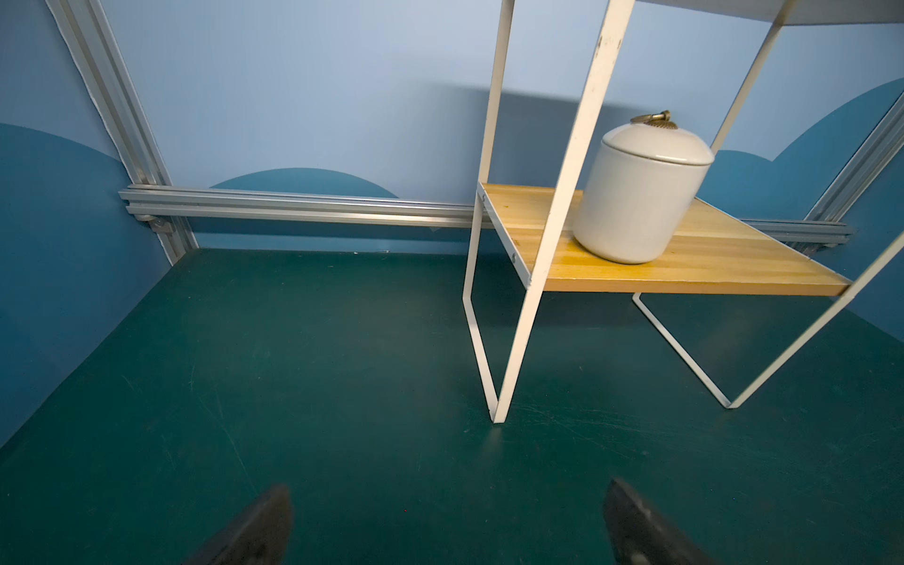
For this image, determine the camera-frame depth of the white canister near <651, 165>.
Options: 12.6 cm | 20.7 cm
20.7 cm
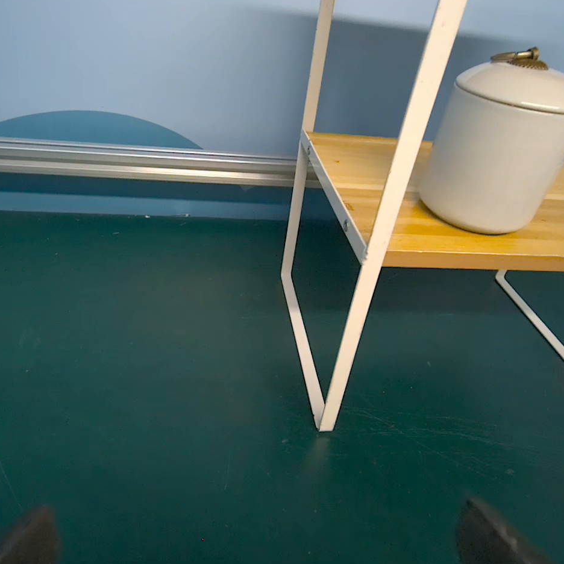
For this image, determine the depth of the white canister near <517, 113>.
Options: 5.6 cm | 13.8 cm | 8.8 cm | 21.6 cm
21.6 cm
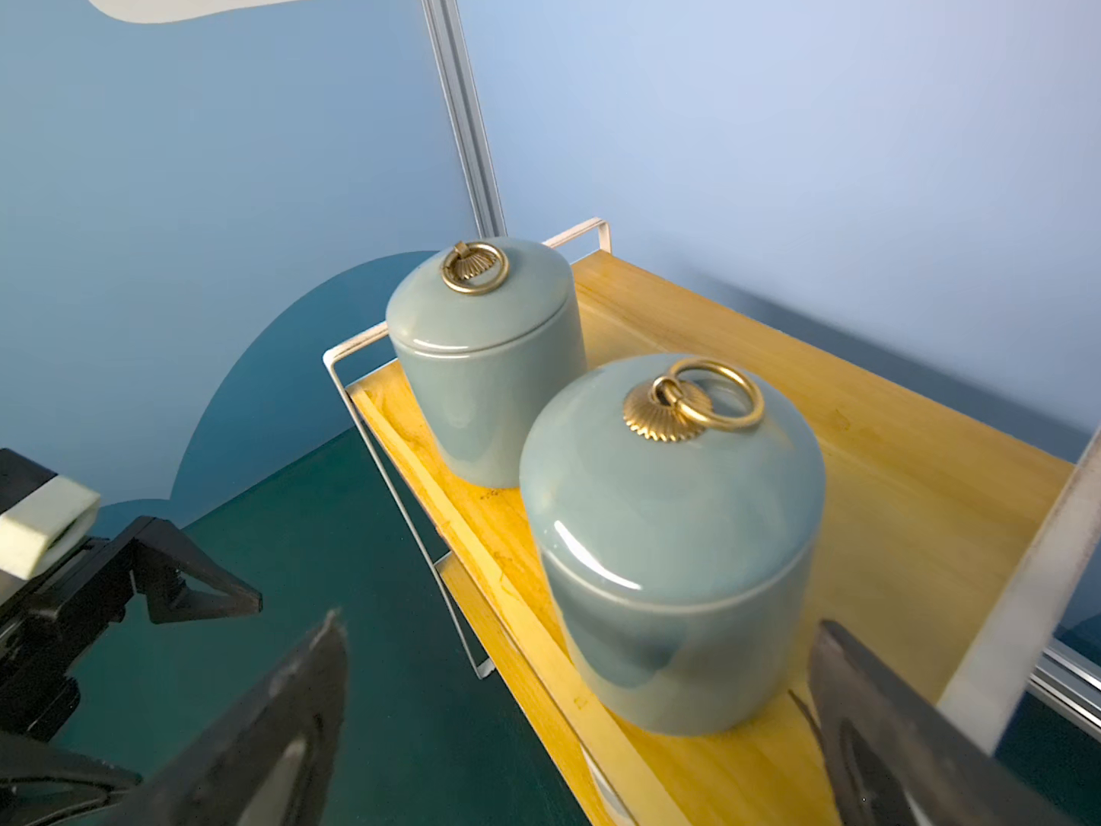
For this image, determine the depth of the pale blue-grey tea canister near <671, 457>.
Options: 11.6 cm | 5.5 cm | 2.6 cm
11.6 cm
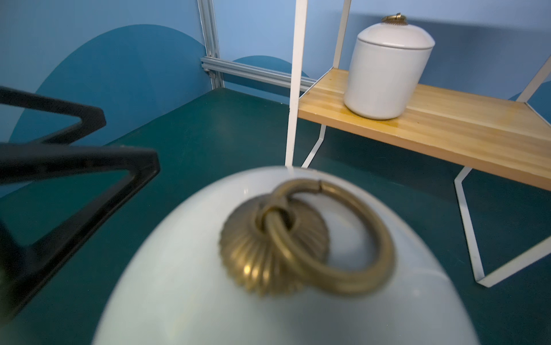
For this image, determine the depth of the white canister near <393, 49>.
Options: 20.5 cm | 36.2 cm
20.5 cm
